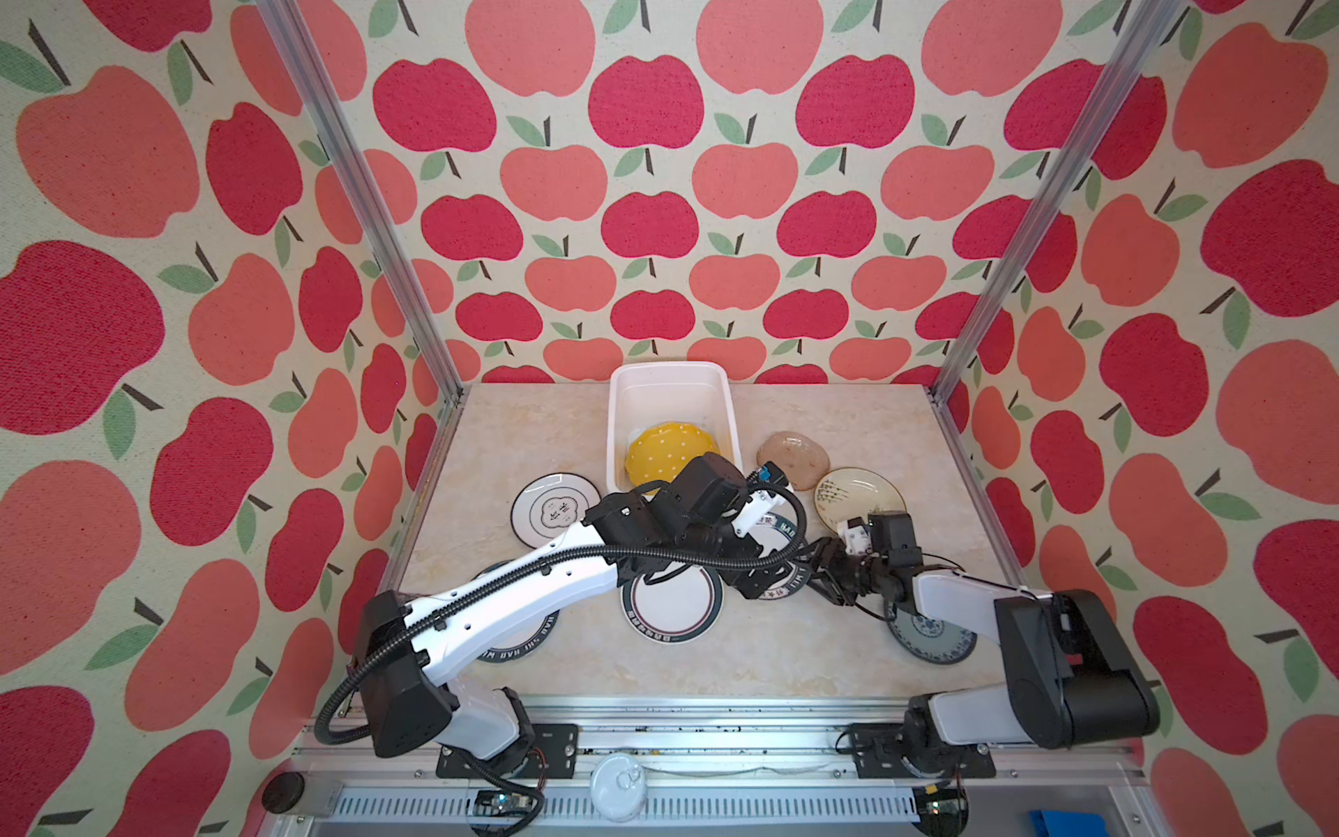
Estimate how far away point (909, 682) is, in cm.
82.6
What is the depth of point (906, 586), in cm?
68.3
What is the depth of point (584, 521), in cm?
50.3
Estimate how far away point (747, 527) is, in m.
0.612
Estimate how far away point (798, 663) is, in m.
0.840
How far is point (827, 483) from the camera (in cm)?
103.8
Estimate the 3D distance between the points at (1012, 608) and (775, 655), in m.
0.447
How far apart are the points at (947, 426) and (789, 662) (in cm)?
72.6
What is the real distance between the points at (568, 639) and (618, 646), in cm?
8.7
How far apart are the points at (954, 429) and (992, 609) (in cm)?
80.3
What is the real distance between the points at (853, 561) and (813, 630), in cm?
15.5
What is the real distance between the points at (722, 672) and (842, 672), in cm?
19.4
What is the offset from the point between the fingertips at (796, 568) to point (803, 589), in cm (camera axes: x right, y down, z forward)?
0.9, 3.2, -1.4
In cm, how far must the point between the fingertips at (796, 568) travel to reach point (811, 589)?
4.2
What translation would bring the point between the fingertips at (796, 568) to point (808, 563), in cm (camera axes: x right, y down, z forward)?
0.0, -2.9, -8.0
